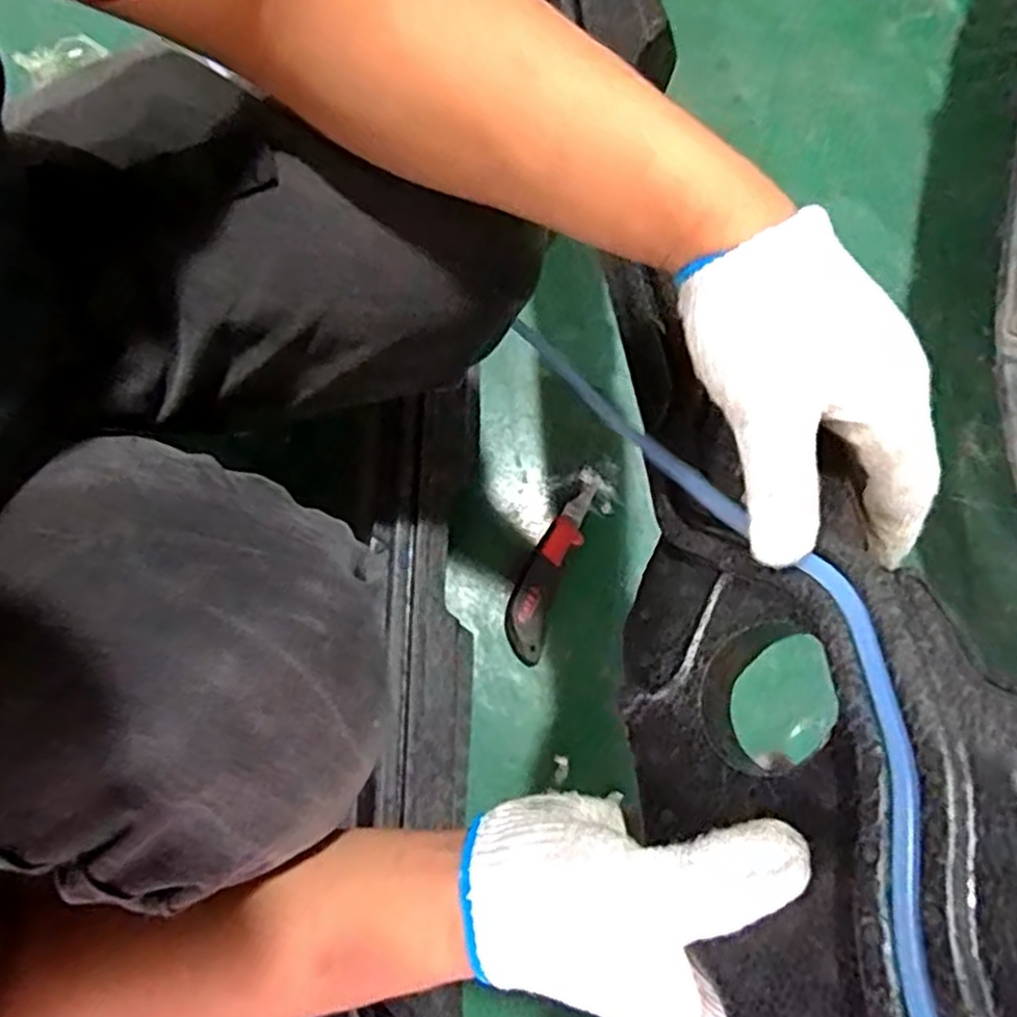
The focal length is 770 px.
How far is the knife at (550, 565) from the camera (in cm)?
70.2
